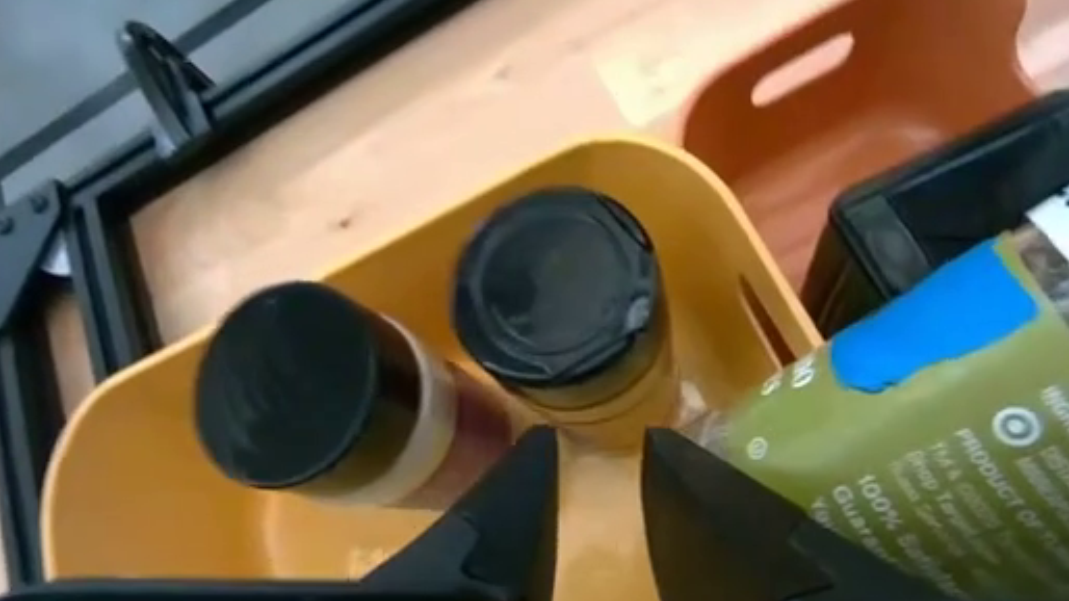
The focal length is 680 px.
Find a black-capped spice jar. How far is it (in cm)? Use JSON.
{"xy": [342, 419], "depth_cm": 13.5}
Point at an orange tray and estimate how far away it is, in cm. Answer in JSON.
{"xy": [144, 516], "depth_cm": 21.2}
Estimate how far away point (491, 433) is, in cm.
19.5
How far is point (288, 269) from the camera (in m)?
0.289
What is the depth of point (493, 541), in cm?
6.7
